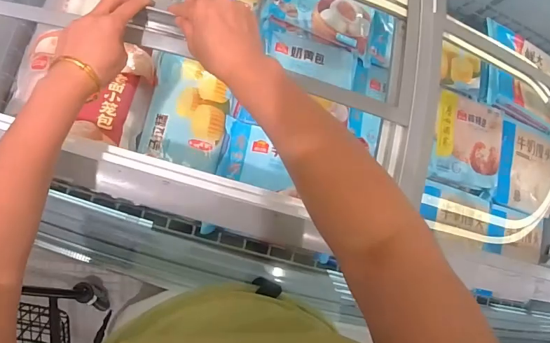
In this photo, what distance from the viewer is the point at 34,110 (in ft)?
1.051

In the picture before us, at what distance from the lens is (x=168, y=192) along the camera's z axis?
1.569 feet

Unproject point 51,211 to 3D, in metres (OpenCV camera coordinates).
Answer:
(-0.331, 0.065, 0.580)

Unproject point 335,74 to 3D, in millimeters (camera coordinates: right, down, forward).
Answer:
(129, -193, 858)

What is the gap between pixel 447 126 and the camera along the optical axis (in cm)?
93.7

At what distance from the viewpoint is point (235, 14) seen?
405mm

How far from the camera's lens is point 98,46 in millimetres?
377

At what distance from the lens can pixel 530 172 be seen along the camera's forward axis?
996 millimetres

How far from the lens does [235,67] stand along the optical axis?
0.384 metres

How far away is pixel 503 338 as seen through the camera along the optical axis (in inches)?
30.62

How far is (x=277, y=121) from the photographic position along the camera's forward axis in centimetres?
36.1
